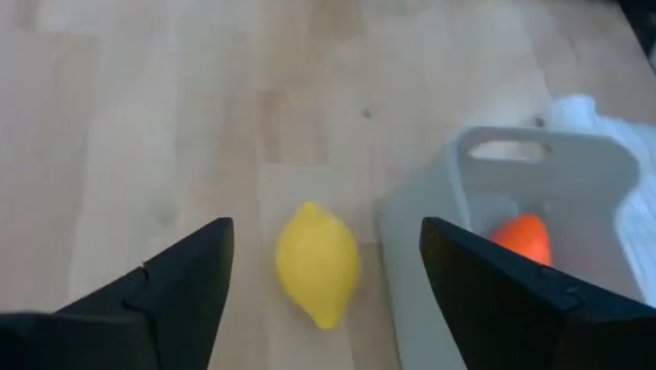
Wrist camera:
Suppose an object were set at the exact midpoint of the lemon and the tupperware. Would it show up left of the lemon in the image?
no
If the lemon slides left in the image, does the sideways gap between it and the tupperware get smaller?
no
